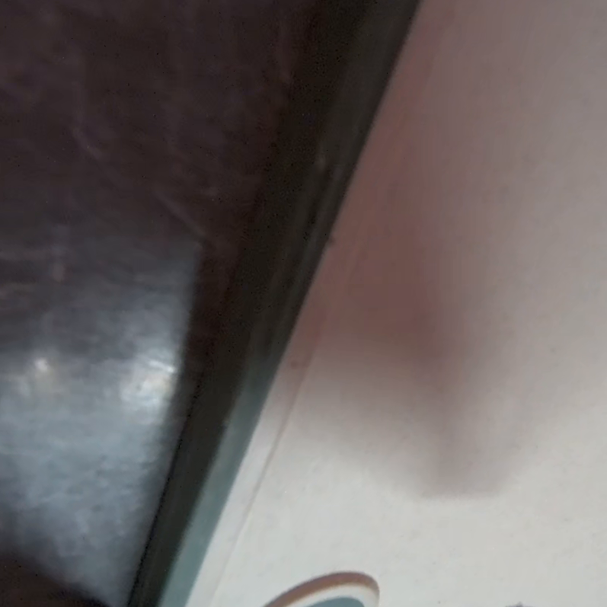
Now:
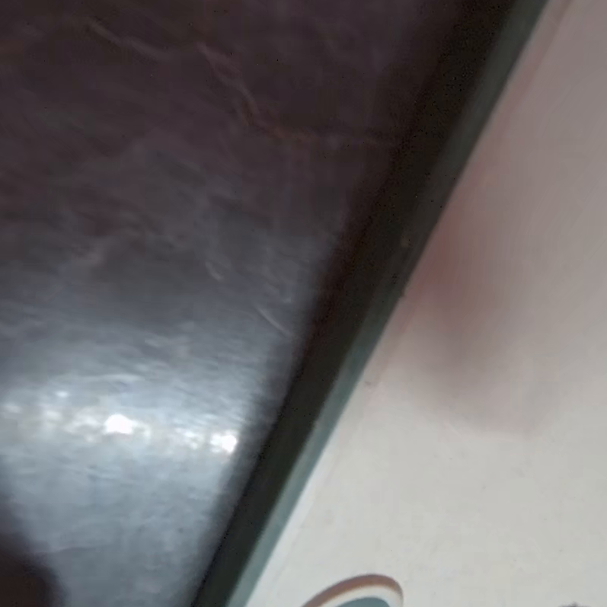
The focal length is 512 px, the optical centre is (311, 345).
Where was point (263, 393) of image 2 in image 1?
[189, 328]
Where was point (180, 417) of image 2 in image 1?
[70, 365]
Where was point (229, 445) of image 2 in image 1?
[149, 400]
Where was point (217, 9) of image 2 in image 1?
out of view
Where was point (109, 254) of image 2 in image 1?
out of view
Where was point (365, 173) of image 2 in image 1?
out of view
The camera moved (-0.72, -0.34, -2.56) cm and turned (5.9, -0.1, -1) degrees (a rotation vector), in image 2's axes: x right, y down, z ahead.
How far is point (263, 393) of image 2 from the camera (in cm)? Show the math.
In image 1: (189, 328)
Lens distortion: small
Corrected for the turn = (189, 328) rotated by (-5.9, 0.1, 1) degrees = (190, 379)
Parallax in x = 190 - 263 = -73 px
Pixels from centre = 190 - 311 = -121 px
Depth = (focal length × move right - pixels from centre × move ahead) / parallax = (512 × (-0.72) - (-121) × (-2.56)) / (-73) = (-368.64 - 309.76) / (-73) = -678.4 / (-73) = 9.3 cm
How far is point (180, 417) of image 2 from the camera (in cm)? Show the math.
In image 1: (70, 365)
Lens distortion: small
Corrected for the turn = (70, 365) rotated by (-5.9, 0.1, 1) degrees = (68, 414)
Parallax in x = 68 - 180 = -112 px
Pixels from centre = 68 - 311 = -243 px
Depth = (focal length × move right - pixels from centre × move ahead) / parallax = (512 × (-0.72) - (-243) × (-2.56)) / (-112) = (-368.64 - 622.08) / (-112) = -990.72 / (-112) = 8.8 cm
